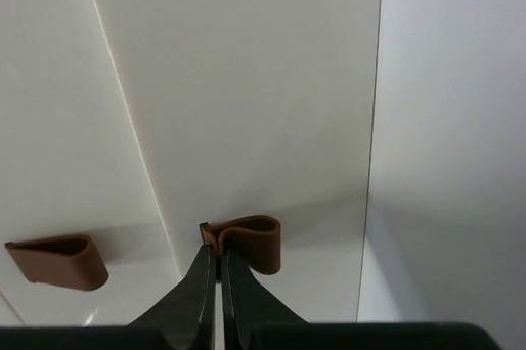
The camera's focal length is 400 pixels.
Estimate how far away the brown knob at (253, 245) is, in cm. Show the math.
Real span ≈ 2.7 cm
Edges: (206, 245), (280, 245)
Span in the image = 280 - 206 = 74 px
Depth = focal length * real span / span in the image = 400 * 2.7 / 74 = 14.6 cm
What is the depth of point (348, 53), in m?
0.118
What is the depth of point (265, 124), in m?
0.128
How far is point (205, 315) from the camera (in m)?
0.083
